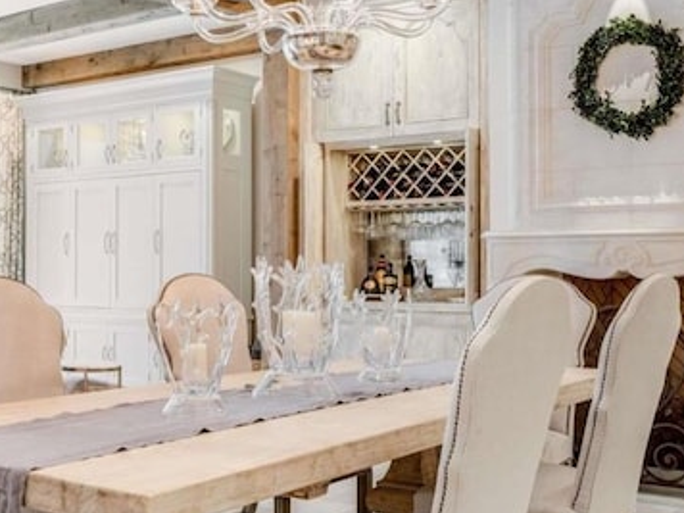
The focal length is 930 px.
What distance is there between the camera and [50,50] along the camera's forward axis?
757cm

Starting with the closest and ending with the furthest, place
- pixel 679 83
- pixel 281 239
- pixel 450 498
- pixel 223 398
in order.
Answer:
pixel 450 498 → pixel 223 398 → pixel 679 83 → pixel 281 239

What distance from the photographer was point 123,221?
681 cm

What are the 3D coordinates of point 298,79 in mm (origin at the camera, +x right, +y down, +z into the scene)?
(-274, -1107, 5879)

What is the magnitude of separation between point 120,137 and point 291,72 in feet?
5.75

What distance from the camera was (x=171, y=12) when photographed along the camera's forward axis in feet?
18.6

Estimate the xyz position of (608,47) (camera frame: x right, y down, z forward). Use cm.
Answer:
(133, -105, 481)

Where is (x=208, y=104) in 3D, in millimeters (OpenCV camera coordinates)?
(-920, -1043, 6400)

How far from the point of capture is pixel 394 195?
588 cm

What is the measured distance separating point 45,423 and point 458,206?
397 cm

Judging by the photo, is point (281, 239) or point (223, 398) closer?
point (223, 398)

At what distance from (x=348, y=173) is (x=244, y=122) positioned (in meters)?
1.09

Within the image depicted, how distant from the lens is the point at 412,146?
583 cm

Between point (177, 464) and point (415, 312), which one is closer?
point (177, 464)

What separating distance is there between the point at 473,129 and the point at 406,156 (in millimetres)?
668

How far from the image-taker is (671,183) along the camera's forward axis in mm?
4695

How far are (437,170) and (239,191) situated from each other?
158 cm

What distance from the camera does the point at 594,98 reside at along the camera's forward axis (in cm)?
483

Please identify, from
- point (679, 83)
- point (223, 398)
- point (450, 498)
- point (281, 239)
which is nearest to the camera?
point (450, 498)

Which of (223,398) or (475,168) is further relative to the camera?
(475,168)

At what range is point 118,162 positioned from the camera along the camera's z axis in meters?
6.89

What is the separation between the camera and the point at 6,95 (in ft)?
25.2

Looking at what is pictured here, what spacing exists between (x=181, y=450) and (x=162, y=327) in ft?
4.31
